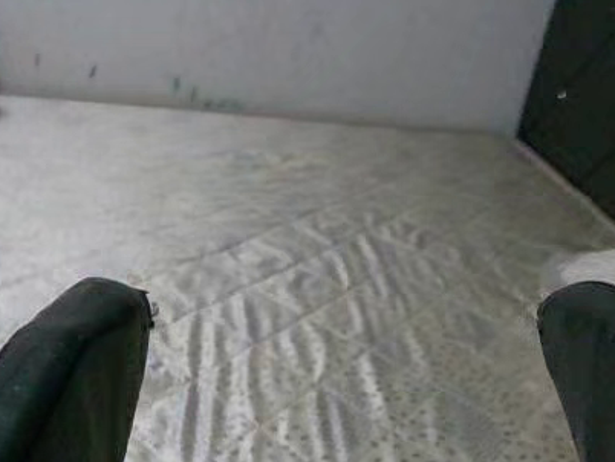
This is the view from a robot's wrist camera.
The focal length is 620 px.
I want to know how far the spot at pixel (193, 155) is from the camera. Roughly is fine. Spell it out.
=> one thousand two hundred nineteen millimetres
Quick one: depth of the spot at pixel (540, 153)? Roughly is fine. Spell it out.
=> one thousand four hundred twenty-eight millimetres
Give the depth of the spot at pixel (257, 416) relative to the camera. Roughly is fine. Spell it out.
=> six hundred thirty-six millimetres
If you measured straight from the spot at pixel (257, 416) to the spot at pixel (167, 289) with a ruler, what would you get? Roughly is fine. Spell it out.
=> two hundred fifty-two millimetres
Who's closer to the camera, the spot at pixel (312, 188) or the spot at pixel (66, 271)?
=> the spot at pixel (66, 271)
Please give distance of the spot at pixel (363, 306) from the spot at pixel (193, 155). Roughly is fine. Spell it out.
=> five hundred forty-four millimetres
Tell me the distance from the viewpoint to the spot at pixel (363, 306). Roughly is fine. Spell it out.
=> eight hundred thirty-nine millimetres
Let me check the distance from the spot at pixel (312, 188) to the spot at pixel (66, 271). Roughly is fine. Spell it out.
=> four hundred eighty-four millimetres
